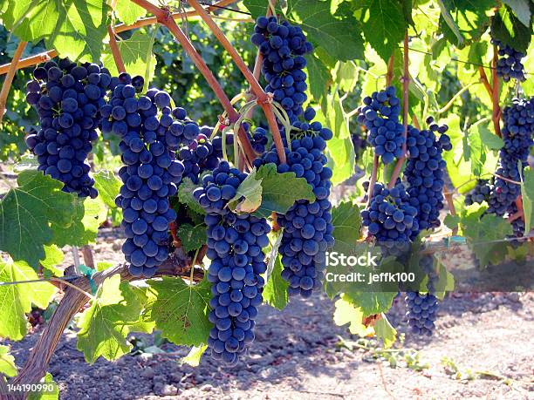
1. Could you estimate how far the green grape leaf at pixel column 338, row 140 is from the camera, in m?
1.485 m
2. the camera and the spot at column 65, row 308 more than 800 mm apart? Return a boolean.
true
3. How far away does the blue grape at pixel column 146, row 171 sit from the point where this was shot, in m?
0.959 m
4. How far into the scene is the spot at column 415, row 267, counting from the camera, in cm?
132.9 cm
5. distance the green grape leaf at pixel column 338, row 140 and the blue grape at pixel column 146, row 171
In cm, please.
57.5 cm
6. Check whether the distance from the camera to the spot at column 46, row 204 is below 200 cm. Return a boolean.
true
